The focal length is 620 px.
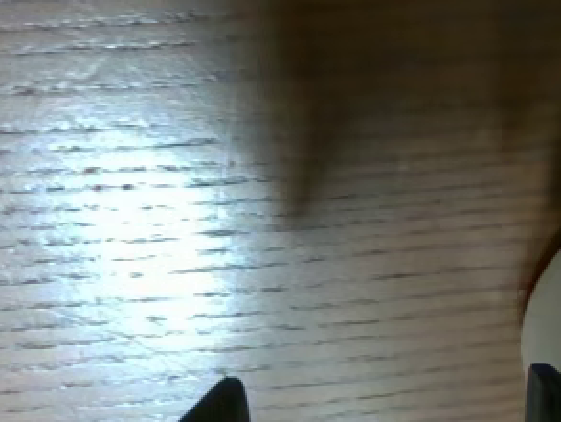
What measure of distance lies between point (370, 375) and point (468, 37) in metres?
0.075

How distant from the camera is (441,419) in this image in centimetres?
14.2

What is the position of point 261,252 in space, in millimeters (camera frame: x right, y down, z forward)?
(-3, 8, 120)

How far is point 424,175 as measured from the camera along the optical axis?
112mm

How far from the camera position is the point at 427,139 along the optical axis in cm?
10.9

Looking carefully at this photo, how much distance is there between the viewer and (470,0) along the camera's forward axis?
97 millimetres

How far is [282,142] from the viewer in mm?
110

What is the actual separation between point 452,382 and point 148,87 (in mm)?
90

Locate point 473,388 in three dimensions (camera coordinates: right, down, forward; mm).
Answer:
(44, 41, 138)

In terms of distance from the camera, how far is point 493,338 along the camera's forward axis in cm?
13.1

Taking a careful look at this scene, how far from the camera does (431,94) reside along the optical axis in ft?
0.343

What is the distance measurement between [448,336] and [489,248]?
23 millimetres

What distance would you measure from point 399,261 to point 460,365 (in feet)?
0.105

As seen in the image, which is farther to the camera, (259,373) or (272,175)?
(259,373)

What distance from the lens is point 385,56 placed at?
10.2 centimetres

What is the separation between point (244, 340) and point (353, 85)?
0.190 ft

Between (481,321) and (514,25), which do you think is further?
(481,321)

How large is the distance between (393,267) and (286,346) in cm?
2.9

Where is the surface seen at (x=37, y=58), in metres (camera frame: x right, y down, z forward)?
(-0.037, -0.024, 0.103)

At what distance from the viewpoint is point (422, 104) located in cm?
10.5

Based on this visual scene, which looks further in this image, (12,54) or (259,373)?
(259,373)
